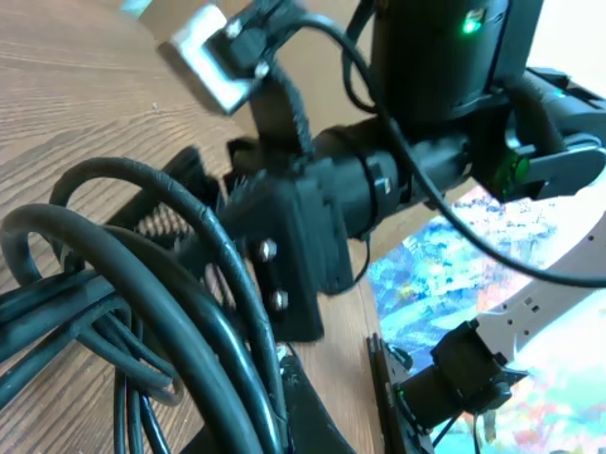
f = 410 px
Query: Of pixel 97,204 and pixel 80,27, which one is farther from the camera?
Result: pixel 80,27
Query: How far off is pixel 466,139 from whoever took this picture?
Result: 23.4 centimeters
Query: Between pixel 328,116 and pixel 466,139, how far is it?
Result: 66.9 centimeters
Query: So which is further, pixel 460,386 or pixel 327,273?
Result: pixel 460,386
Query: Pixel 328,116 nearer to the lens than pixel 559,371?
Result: yes
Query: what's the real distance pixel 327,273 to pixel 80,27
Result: 62.1 centimeters
